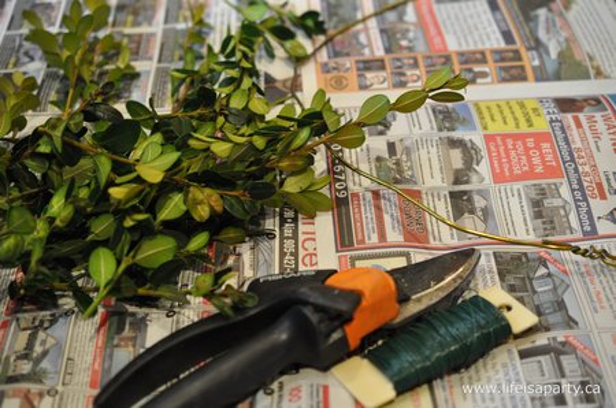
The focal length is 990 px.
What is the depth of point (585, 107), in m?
0.637
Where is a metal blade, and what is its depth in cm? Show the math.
Location: (433, 284)
Edges: (386, 326), (479, 253)
Span in pixels = √((479 − 386)² + (326 − 253)²) = 118 px
Actual span ≈ 6.2 cm
Depth = focal length × actual span / span in pixels = 990 × 6.2 / 118 = 52.0 cm
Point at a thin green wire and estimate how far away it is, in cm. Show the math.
Location: (441, 342)
Edges: (379, 368), (503, 316)
Span in pixels = √((503 − 379)² + (368 − 316)²) = 134 px
Actual span ≈ 6.7 cm
Depth = focal length × actual span / span in pixels = 990 × 6.7 / 134 = 49.5 cm
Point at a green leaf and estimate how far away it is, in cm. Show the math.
Location: (119, 136)
Edges: (97, 143), (140, 129)
Span in pixels = √((140 − 97)² + (143 − 129)²) = 45 px
Actual span ≈ 2.4 cm
Depth = focal length × actual span / span in pixels = 990 × 2.4 / 45 = 52.8 cm
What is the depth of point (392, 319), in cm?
50.6
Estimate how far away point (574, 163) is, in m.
0.604
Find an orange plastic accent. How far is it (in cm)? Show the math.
Location: (370, 301)
Edges: (359, 344), (364, 269)
Span in pixels = √((364 − 359)² + (344 − 269)²) = 75 px
Actual span ≈ 3.8 cm
Depth = focal length × actual span / span in pixels = 990 × 3.8 / 75 = 50.2 cm
